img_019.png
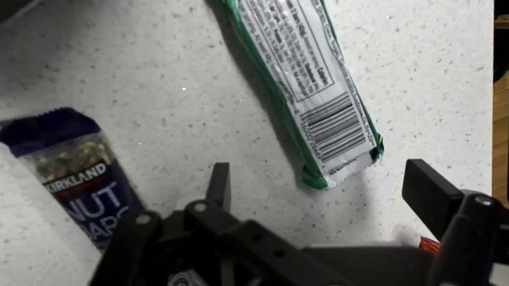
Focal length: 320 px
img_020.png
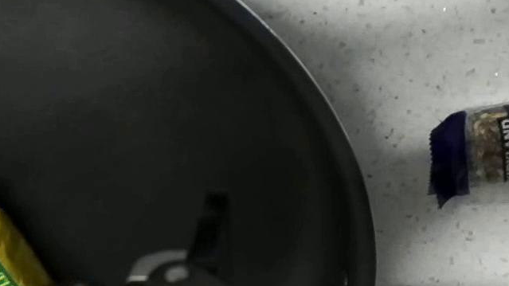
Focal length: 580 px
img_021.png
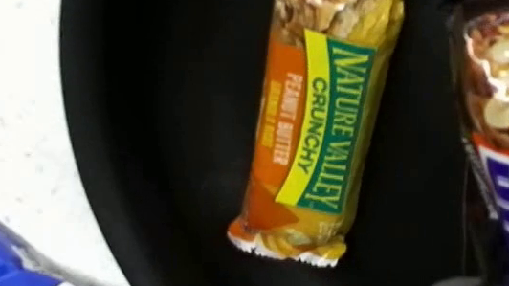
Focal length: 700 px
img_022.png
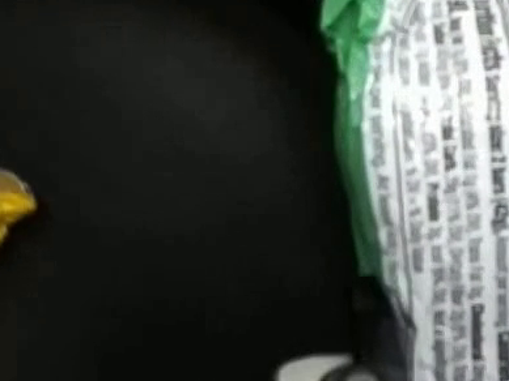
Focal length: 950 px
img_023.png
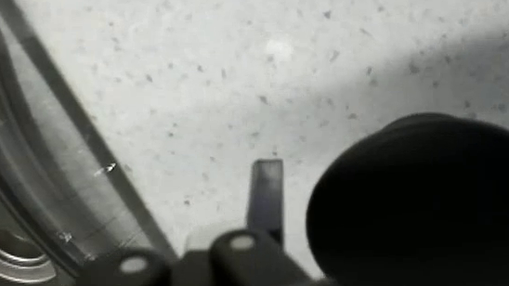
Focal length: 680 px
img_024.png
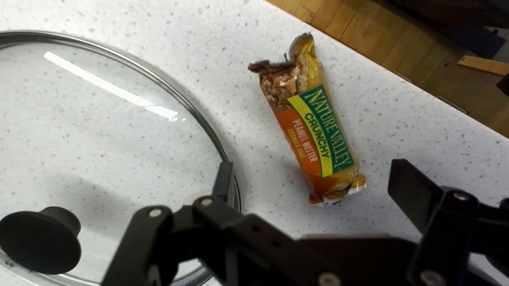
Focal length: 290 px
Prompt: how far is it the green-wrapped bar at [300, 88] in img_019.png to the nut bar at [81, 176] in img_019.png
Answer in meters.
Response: It comes to 0.109 m.

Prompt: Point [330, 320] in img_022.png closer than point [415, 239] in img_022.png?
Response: No.

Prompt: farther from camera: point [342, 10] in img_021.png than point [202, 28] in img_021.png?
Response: No.

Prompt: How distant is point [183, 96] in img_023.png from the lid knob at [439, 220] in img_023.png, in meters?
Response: About 0.100 m, straight-line.

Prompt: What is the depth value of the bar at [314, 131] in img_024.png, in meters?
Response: That's 0.196 m.

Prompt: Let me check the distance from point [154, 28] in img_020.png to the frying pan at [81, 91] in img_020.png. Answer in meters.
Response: It comes to 0.046 m.

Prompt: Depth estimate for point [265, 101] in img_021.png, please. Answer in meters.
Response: About 0.251 m from the camera.

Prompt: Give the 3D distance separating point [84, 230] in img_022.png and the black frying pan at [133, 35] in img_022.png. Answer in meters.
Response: About 0.061 m apart.

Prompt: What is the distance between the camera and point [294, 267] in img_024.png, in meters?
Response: It's roughly 0.073 m from the lens.

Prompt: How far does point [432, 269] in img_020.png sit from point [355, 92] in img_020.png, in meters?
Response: It's about 0.104 m.

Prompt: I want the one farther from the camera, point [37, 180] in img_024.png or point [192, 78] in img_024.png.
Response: Point [37, 180] in img_024.png is further away.

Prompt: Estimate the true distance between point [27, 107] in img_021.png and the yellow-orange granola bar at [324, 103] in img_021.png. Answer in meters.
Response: ~0.146 m

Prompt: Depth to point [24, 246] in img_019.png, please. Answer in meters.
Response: Point [24, 246] in img_019.png sits about 0.184 m away.

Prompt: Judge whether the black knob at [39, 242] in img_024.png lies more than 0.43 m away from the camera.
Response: No.

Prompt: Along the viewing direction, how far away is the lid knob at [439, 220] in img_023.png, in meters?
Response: Depth: 0.149 m.

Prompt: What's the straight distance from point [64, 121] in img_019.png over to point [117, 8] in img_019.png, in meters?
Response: Straight line: 0.055 m.

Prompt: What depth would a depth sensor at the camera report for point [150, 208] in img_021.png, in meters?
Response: 0.260 m.

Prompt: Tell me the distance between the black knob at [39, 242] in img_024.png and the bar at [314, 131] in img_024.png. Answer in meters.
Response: Roughly 0.205 m.

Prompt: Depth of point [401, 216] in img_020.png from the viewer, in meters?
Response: 0.282 m from the camera.

